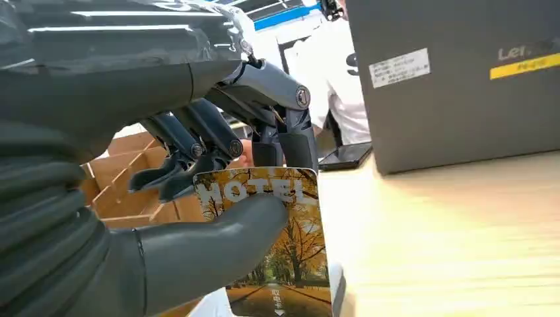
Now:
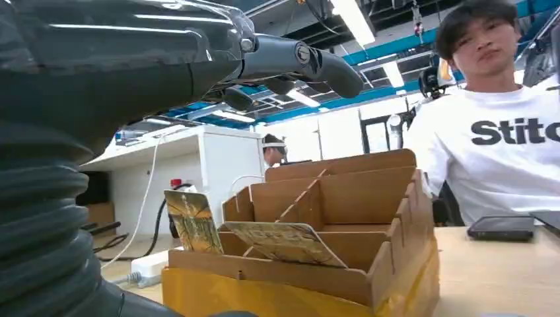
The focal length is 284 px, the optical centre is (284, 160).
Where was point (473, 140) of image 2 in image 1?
[348, 71]
